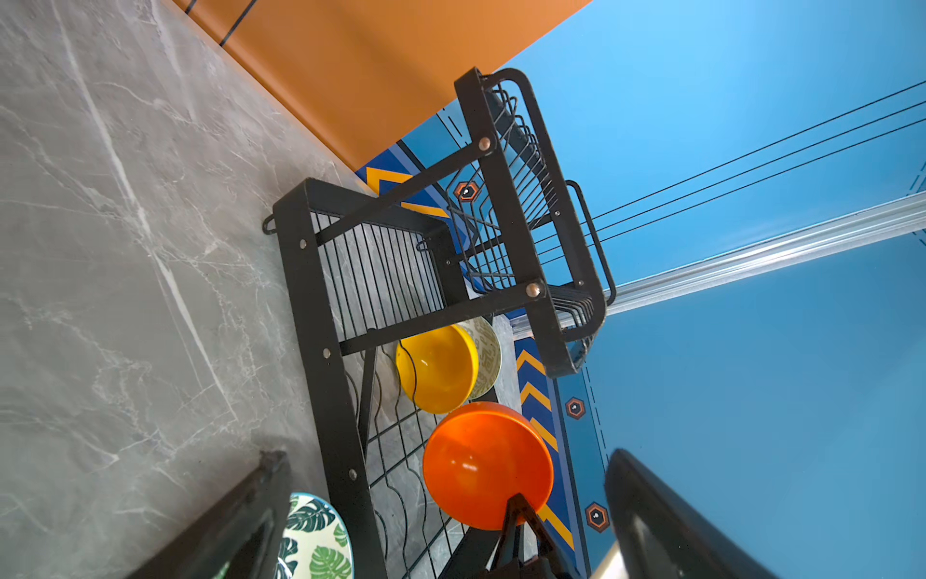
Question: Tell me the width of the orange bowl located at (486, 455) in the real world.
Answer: 111 millimeters

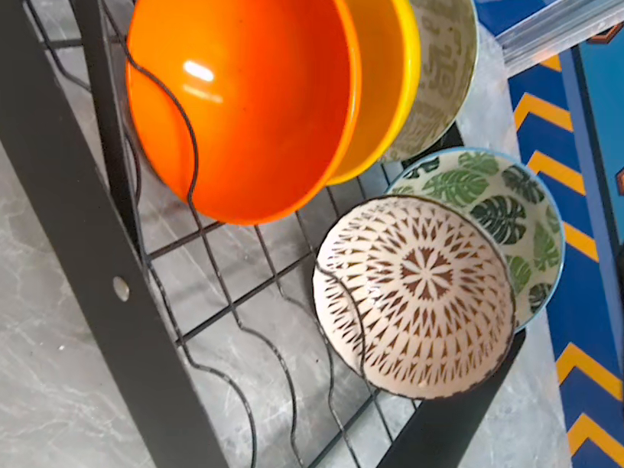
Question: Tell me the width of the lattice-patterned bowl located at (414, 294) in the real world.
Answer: 113 millimeters

